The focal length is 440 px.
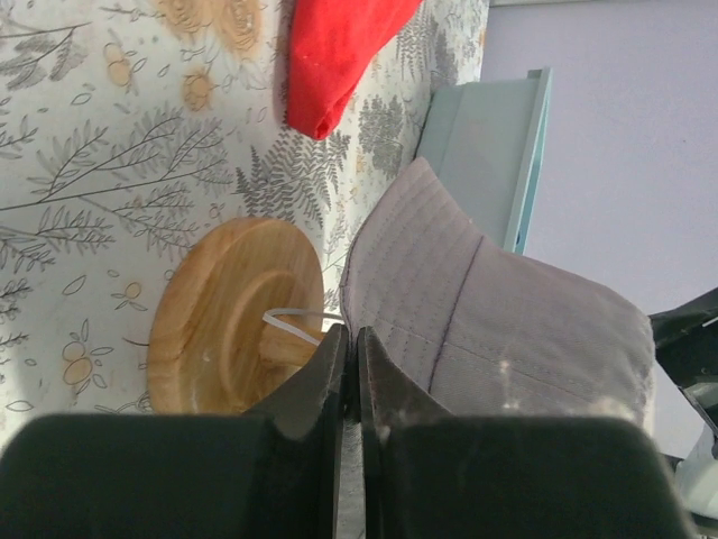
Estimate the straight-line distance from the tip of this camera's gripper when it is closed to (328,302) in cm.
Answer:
26.0

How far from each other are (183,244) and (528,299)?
0.179 metres

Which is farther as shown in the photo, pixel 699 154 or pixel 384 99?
pixel 699 154

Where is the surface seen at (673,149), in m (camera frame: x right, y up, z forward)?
(0.589, 0.237, 0.815)

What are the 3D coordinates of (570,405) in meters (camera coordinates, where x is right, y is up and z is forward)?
(0.087, -0.055, 0.182)

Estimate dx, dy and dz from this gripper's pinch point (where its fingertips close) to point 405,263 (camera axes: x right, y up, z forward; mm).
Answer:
(23, 24, 42)

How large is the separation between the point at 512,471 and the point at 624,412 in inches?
7.30

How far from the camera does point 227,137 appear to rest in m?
0.251

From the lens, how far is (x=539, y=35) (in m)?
0.854

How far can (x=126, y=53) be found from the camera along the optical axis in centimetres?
18.6

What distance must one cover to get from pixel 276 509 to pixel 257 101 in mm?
267

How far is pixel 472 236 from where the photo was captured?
8.59 inches

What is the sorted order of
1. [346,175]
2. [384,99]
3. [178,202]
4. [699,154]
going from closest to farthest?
1. [178,202]
2. [346,175]
3. [384,99]
4. [699,154]

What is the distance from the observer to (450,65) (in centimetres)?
65.3

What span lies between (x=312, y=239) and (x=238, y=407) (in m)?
0.151

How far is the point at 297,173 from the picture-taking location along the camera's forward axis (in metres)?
0.324

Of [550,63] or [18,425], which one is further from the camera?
[550,63]

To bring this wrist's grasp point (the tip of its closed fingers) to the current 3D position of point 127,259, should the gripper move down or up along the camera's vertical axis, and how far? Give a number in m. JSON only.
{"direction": "up", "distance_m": 0.026}

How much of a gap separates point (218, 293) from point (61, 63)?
0.120 metres

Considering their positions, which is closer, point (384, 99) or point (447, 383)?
point (447, 383)

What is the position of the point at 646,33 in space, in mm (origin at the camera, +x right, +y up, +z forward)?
(519, 442, 787)

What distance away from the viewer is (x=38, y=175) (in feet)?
0.535

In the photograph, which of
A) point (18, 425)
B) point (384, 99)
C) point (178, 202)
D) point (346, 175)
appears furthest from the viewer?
point (384, 99)

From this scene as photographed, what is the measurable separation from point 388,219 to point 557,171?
2.742 feet

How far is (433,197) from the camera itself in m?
0.214

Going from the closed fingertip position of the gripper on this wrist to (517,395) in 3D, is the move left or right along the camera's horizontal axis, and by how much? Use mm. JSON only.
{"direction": "right", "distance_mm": 68}

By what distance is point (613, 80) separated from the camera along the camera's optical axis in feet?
2.708
